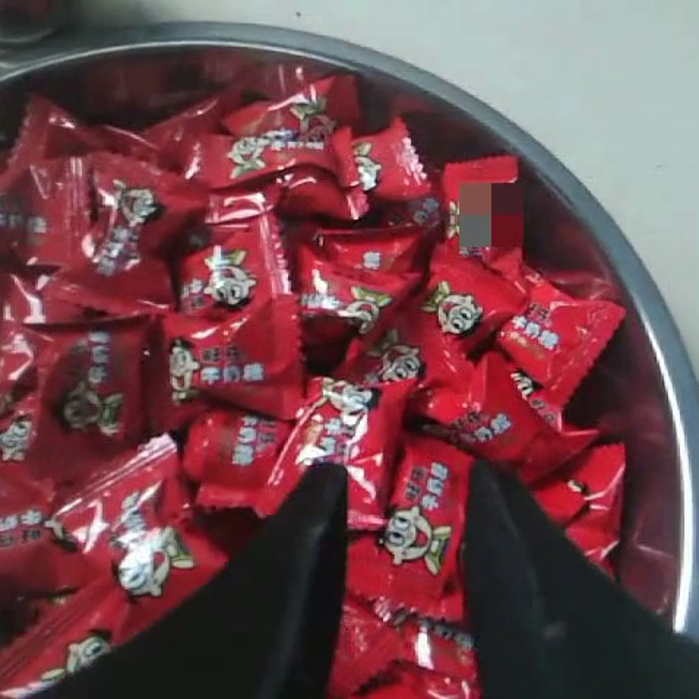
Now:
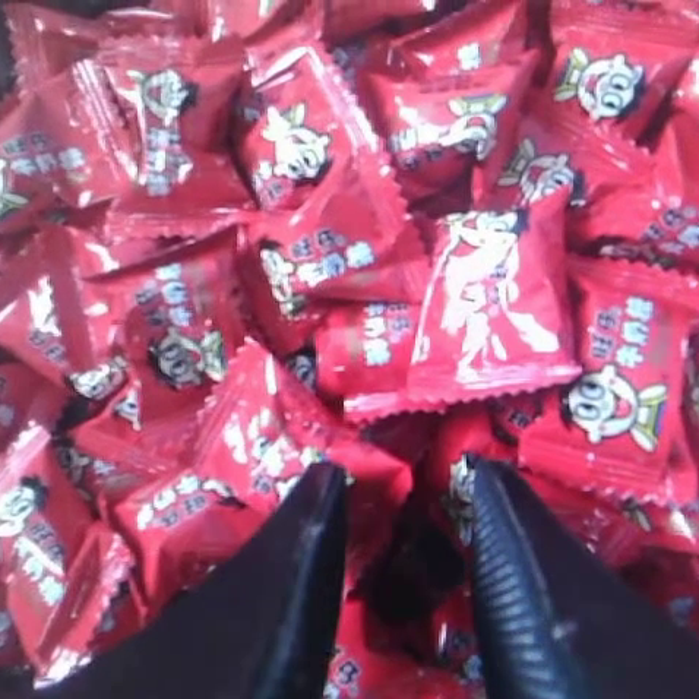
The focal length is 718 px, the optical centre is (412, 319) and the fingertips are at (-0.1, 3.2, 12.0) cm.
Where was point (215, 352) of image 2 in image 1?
[112, 411]
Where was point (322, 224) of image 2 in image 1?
[232, 341]
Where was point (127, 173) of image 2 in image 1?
[83, 251]
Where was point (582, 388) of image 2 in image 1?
[395, 521]
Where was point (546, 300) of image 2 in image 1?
[376, 462]
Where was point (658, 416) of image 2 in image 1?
[444, 548]
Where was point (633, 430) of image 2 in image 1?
[426, 557]
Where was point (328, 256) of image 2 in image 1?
[229, 366]
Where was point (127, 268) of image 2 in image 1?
[65, 324]
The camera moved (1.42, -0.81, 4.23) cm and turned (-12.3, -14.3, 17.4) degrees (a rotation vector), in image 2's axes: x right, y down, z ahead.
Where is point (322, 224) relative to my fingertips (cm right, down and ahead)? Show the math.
Match in image 1: (232, 341)
Lens distortion: small
With the camera's turn undone = (232, 341) rotated by (12.3, 14.3, -17.4) degrees = (403, 214)
Disparity in x = 403 - 322 = 81 px
Pixels from centre = 403 - 412 = -9 px
Depth = (focal length * move right - pixels from centre * move ahead) / disparity = (718 * 1.42 - (-9) * 4.23) / 81 = (1019.56 - (-38.07)) / 81 = 1057.63 / 81 = 13.1 cm
Right of the camera = (x - centre x) * depth / focal length = (322 - 412) * 13.1 / 718 = -1.6 cm
Down from the camera = (y - centre y) * depth / focal length = (224 - 319) * 13.1 / 718 = -1.7 cm
Offset = (right, down, depth) - fingertips = (-1.6, -1.7, 13.1) - (-0.1, 3.2, 12.0) = (-1.5, -4.9, 1.1) cm
Between the fingers? no
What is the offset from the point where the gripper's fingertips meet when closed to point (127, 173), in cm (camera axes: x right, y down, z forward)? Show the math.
Match in image 1: (83, 251)
Lens distortion: small
With the camera's turn undone = (83, 251) rotated by (12.3, 14.3, -17.4) degrees = (246, 176)
Disparity in x = 246 - 127 = 119 px
Pixels from centre = 246 - 412 = -166 px
Depth = (focal length * move right - pixels from centre * move ahead) / disparity = (718 * 1.42 - (-166) * 4.23) / 119 = (1019.56 - (-702.18)) / 119 = 1721.74 / 119 = 14.5 cm
Right of the camera = (x - centre x) * depth / focal length = (127 - 412) * 14.5 / 718 = -5.8 cm
Down from the camera = (y - centre y) * depth / focal length = (173 - 319) * 14.5 / 718 = -2.9 cm
Offset = (right, down, depth) - fingertips = (-5.8, -2.9, 14.5) - (-0.1, 3.2, 12.0) = (-5.7, -6.1, 2.5) cm
Between the fingers? no
